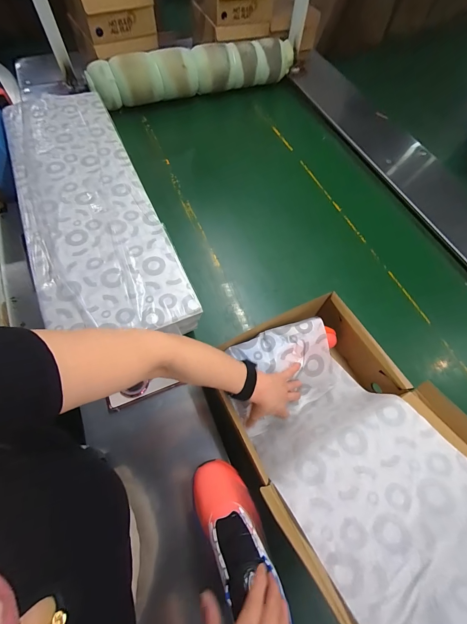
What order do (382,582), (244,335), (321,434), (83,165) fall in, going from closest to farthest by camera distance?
1. (382,582)
2. (321,434)
3. (244,335)
4. (83,165)

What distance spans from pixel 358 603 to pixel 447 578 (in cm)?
11.5

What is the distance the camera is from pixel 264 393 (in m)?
0.483

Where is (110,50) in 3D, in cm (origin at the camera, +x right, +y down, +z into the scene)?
(-44.2, -93.4, 106.4)

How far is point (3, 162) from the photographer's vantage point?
2.705ft

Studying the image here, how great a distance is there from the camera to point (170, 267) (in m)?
0.641

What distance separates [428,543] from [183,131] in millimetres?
1312

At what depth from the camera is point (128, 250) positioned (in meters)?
0.652

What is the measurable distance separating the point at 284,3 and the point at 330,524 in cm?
172.9

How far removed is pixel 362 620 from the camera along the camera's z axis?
0.334 meters

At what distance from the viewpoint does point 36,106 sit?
0.903m

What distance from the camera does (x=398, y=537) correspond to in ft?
1.281

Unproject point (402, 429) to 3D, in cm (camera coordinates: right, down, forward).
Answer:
(28.5, 19.9, 47.9)

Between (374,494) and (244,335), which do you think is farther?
(244,335)

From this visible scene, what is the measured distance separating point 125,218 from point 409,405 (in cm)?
72.1

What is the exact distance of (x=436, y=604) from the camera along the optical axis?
0.333m

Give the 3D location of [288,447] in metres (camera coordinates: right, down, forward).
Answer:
(0.099, 0.243, 0.510)

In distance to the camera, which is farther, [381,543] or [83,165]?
[83,165]

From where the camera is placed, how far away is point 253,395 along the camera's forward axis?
1.520ft

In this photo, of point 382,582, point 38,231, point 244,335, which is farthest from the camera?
point 38,231

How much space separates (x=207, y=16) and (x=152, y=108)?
47.3 cm

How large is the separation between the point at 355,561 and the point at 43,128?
47.85 inches

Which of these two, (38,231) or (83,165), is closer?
(38,231)
